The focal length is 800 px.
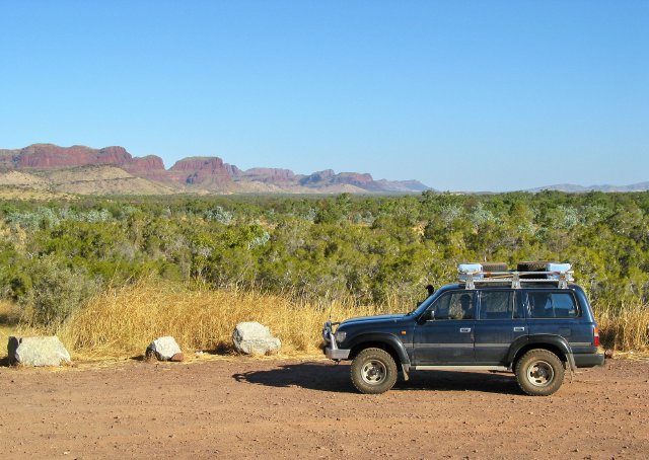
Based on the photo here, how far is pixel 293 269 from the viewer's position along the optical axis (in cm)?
2206

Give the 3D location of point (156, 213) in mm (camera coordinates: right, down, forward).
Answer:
(-13819, -1378, 66062)

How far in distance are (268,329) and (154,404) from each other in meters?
3.94

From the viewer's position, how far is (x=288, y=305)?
1575 cm

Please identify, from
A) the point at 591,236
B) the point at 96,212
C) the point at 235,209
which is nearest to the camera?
the point at 591,236

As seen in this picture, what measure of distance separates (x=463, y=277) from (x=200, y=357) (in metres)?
4.90

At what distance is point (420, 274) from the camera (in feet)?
71.2

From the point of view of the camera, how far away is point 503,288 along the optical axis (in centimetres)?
1054

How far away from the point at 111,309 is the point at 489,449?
27.4ft

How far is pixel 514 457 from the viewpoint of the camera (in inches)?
299

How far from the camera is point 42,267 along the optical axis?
19812mm

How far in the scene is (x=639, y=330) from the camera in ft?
44.5

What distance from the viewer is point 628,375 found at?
37.8ft

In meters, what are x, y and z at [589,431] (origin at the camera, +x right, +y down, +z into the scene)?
(2.82, 2.14, 8.53)

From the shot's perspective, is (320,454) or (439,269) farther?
(439,269)

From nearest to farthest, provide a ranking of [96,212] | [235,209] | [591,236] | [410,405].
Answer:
1. [410,405]
2. [591,236]
3. [96,212]
4. [235,209]

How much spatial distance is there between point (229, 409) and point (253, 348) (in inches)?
143

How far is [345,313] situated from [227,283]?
23.8 ft

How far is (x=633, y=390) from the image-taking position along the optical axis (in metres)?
10.5

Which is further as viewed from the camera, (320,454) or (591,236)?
(591,236)

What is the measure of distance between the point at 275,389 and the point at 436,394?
7.04 ft

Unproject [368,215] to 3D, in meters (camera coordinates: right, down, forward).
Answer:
(3.28, -1.09, 59.66)

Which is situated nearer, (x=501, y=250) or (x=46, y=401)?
(x=46, y=401)
